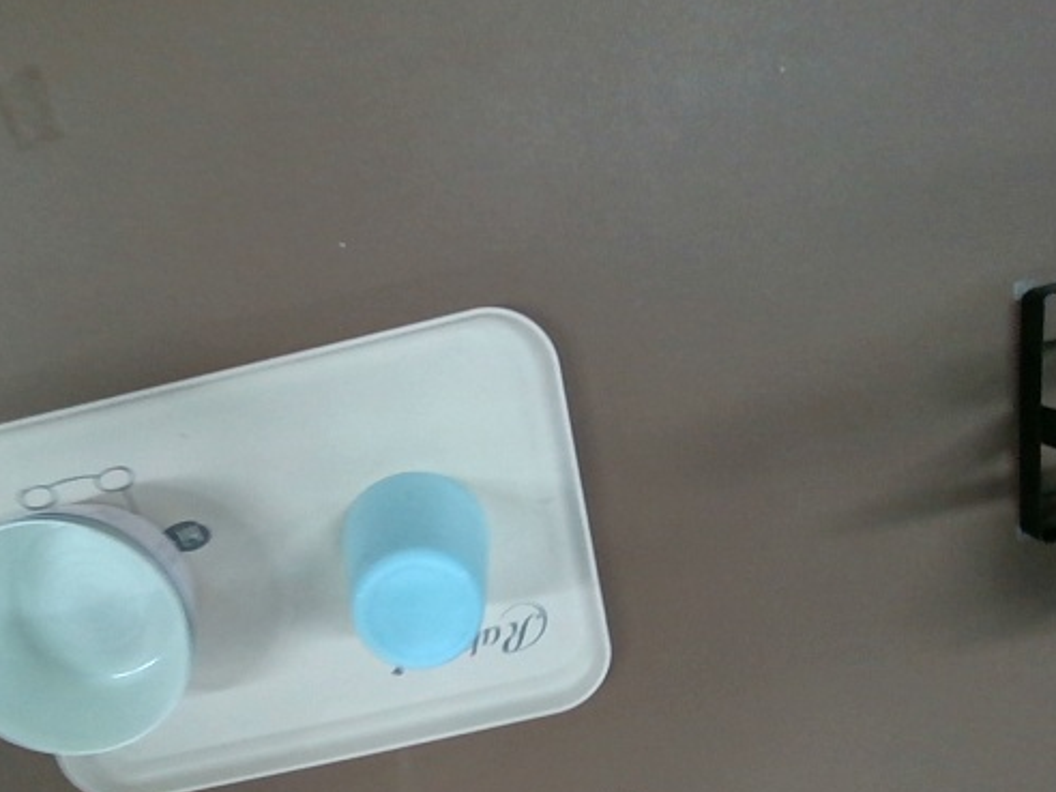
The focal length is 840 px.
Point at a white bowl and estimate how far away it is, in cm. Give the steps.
Position in the image: (59, 634)
Edges: (57, 520), (57, 752)
Apparent size = 752 - 520 = 232 px
True size: about 11.2 cm
Distance = focal length * true size / apparent size = 840 * 11.2 / 232 = 40.6 cm
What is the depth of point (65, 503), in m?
0.416
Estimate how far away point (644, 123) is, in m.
0.367
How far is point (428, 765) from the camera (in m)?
0.469
